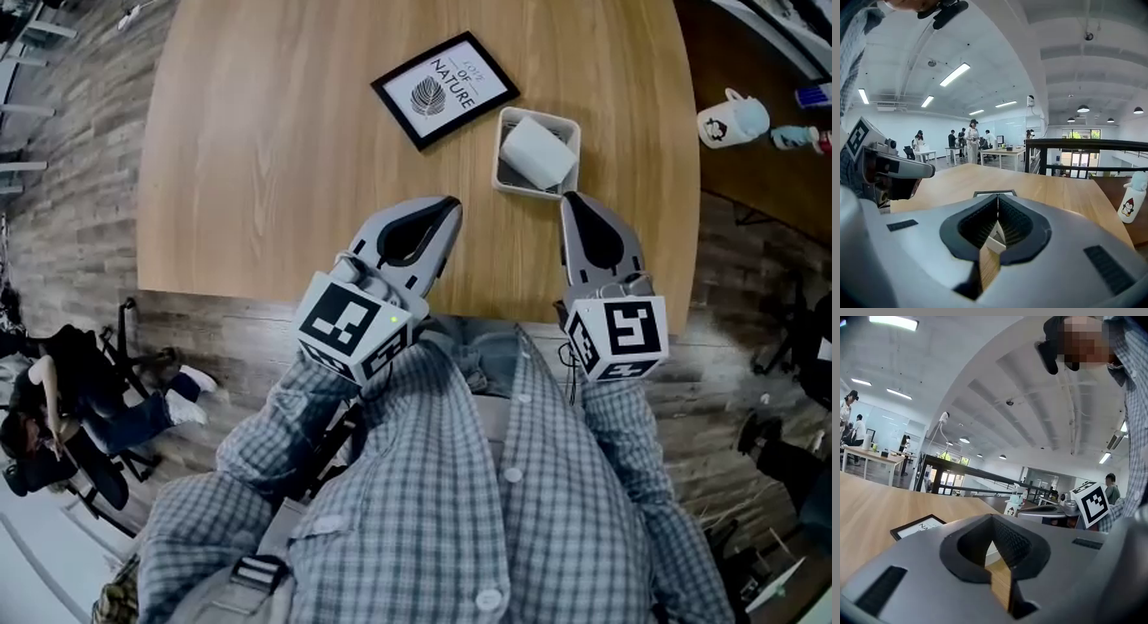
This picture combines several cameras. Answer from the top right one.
For my depth test, please say which of the point at column 927, row 194 and the point at column 1038, row 113 is the farther object. Tell me briefly. Answer: It would be the point at column 1038, row 113.
How much distance separates the camera from the point at column 955, row 81? No need to be exact. Tell me briefly. Answer: It's 311 cm away.
distance camera the point at column 994, row 91
No need to be exact. Tell me briefly. Answer: I'd estimate 413 cm.
How much larger is the depth of the point at column 1003, row 121 than that of the point at column 920, row 137? No need to be exact. Tell me briefly. Answer: Approximately 238 cm.
how far away is the point at column 954, row 200 from the camera in this shot
No need to be exact. Tell me briefly. Answer: 38 cm.
What distance separates the point at column 920, row 137 from the point at column 1038, row 113? No need to be exact. Tell me briefly. Answer: I'd say 601 cm.
